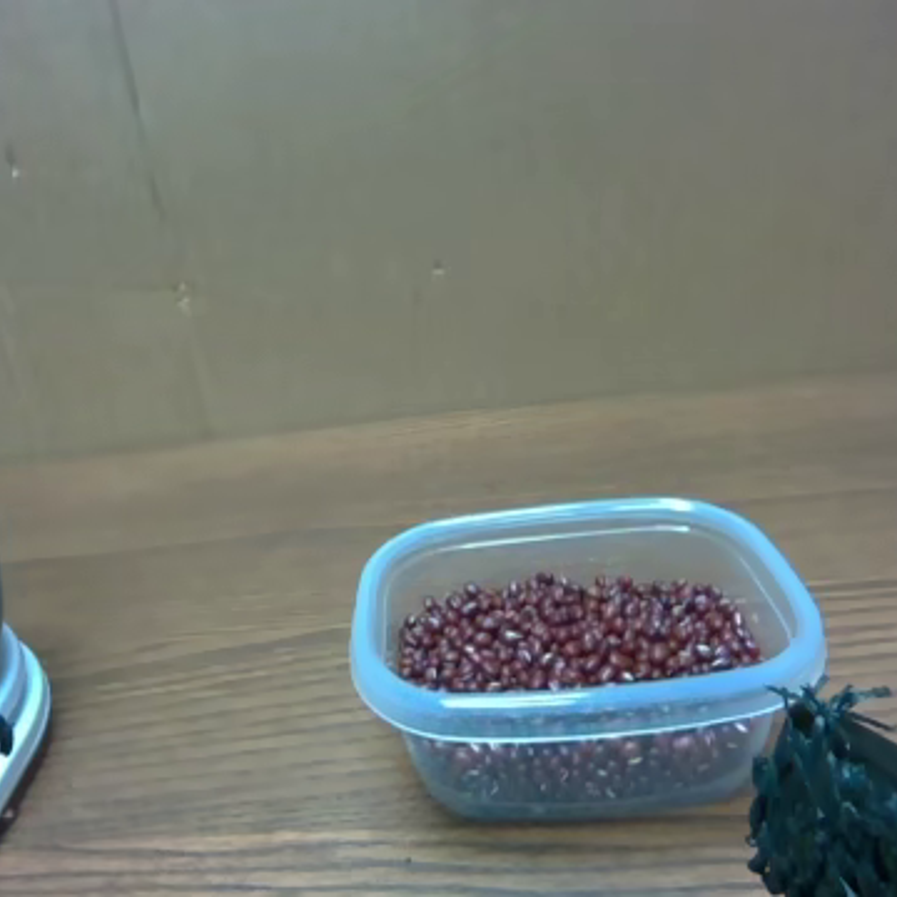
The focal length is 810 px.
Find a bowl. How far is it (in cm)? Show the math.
Position in the image: (636, 748)
Opposite edges: (354, 683), (823, 638)
Apparent size = sqrt((823 - 354)**2 + (683 - 638)**2) = 471 px
Actual size ~ 14.9 cm
Depth = focal length * actual size / apparent size = 810 * 14.9 / 471 = 25.6 cm
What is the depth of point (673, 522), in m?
0.330
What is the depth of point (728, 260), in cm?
58.0
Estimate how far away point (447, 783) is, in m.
0.277
